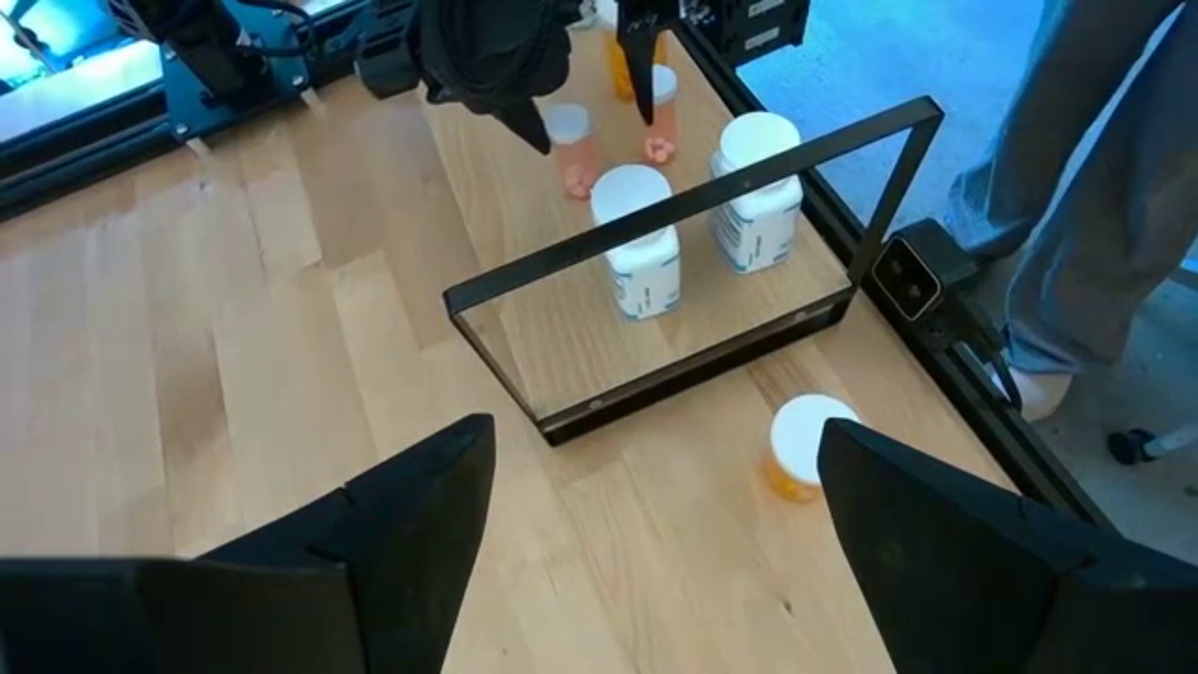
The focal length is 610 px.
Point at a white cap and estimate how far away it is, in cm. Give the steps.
Location: (796, 431)
Edges: (784, 470), (829, 397)
Size in pixels = √((829 − 784)² + (470 − 397)²) = 86 px
Physical size ≈ 4.4 cm
Distance from the camera = focal length × physical size ÷ size in pixels = 610 × 4.4 ÷ 86 = 31.2 cm
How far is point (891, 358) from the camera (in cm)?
37.7
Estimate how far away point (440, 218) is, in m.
0.471
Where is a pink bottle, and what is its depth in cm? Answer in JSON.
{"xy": [568, 118], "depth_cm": 35.2}
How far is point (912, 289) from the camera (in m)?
0.357
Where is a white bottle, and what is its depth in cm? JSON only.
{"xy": [633, 186], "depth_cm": 29.6}
